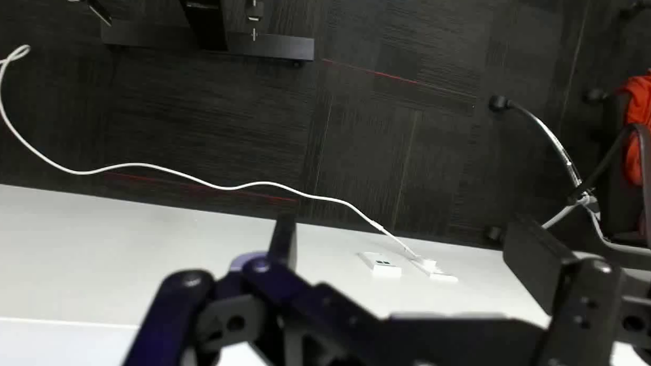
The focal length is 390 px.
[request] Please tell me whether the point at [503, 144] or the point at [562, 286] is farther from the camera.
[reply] point at [503, 144]
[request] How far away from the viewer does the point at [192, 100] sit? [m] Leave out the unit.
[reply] 1.26
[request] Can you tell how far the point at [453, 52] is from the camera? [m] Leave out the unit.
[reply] 1.43
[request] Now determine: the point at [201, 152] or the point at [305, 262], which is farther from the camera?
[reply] point at [201, 152]
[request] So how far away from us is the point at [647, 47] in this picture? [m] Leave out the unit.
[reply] 1.63
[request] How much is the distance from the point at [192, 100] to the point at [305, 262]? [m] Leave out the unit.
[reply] 0.70
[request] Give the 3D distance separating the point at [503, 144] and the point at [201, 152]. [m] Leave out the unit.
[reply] 1.13
